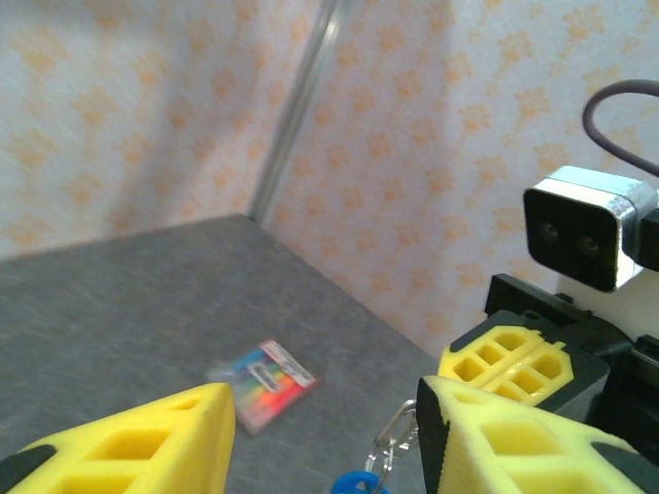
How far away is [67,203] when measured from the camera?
591 millimetres

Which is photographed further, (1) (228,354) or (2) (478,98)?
(2) (478,98)

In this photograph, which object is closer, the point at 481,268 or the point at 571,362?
the point at 571,362

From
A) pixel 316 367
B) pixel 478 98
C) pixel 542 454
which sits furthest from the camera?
pixel 478 98

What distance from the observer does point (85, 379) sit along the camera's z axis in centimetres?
45.6

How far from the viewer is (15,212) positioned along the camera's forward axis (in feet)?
1.770

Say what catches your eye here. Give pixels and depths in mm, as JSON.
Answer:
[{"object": "small colourful packet", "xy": [269, 376], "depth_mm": 545}]

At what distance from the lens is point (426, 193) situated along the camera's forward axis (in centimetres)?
77.8

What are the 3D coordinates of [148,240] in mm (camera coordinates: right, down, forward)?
(-313, -14, 719)

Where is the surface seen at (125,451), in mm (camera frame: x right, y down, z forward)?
(-36, 37, 72)

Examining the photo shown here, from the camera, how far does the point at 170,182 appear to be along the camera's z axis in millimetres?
729

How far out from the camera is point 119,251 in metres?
0.661

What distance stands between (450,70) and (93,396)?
0.727 metres

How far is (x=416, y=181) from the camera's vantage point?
78.2cm

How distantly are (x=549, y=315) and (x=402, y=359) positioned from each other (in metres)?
0.565

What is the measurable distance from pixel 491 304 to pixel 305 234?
0.736m

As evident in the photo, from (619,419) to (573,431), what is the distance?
0.462 feet

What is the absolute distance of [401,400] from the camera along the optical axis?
636 mm
